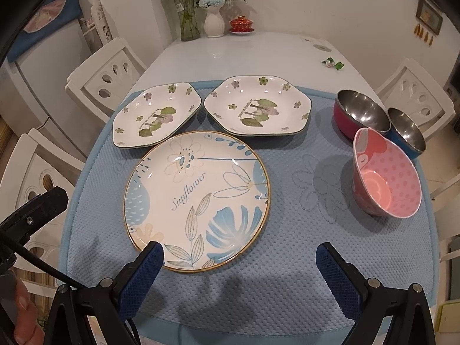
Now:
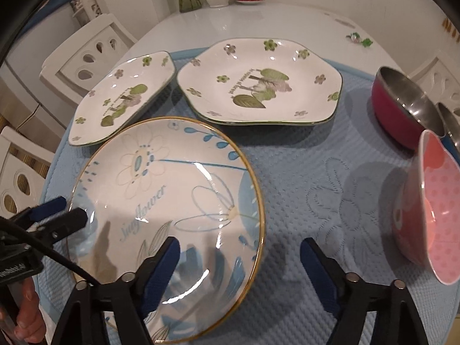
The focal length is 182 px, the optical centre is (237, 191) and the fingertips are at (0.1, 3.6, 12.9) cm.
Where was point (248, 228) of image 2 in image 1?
[260, 190]
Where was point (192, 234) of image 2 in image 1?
[225, 199]
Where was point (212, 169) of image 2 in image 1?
[234, 161]
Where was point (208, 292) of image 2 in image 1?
[239, 231]
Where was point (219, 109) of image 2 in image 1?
[235, 127]
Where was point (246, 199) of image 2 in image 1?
[257, 175]
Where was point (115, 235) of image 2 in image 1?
[167, 206]
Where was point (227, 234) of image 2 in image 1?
[247, 196]
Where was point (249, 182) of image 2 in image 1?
[259, 165]
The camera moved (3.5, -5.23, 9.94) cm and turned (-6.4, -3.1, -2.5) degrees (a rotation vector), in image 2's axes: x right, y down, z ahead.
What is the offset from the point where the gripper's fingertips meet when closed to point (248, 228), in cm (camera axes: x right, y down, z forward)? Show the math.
In image 1: (260, 190)
Lens distortion: small
Without the rotation = (260, 190) rotated by (6.4, 3.1, 2.5) degrees = (271, 171)
Shift in y = 171 - 228 = -57 px
Pixels from centre = 171 - 191 = -20 px
Depth = (focal length × move down - pixels from centre × move ahead) / shift = (182 × (-5.23) - (-20) × 9.94) / (-57) = (-951.86 - (-198.8)) / (-57) = -753.06 / (-57) = 13.2 cm
Right of the camera = (x - centre x) × depth / focal length = (248 - 237) × 13.2 / 182 = 0.8 cm
Down from the camera = (y - centre y) × depth / focal length = (228 - 191) × 13.2 / 182 = 2.7 cm
Offset = (right, down, depth) - fingertips = (0.8, 2.7, 13.2) - (0.1, 3.6, 12.9) = (0.7, -0.9, 0.3) cm
Would closing now pinch that exact spot? yes
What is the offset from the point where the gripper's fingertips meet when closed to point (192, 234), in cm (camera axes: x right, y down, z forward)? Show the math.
In image 1: (225, 199)
Lens distortion: small
Without the rotation = (225, 199) rotated by (6.4, 3.1, 2.5) degrees = (235, 178)
Shift in y = 178 - 234 = -56 px
Pixels from centre = 178 - 191 = -13 px
Depth = (focal length × move down - pixels from centre × move ahead) / shift = (182 × (-5.23) - (-13) × 9.94) / (-56) = (-951.86 - (-129.22)) / (-56) = -822.64 / (-56) = 14.7 cm
Right of the camera ≈ -3.8 cm
Down from the camera ≈ 3.6 cm
Offset = (right, down, depth) - fingertips = (-3.8, 3.6, 14.7) - (0.1, 3.6, 12.9) = (-3.9, 0.0, 1.8) cm
Would closing now pinch that exact spot? no
